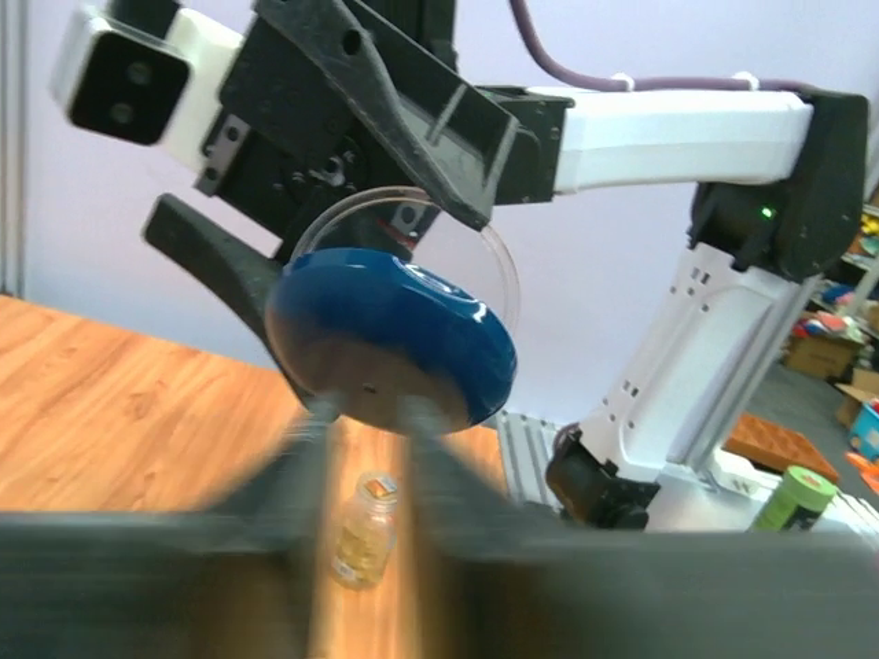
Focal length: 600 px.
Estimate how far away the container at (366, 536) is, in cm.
52.8
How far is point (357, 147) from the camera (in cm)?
24.1
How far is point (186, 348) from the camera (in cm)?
80.7
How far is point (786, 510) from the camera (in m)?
0.67
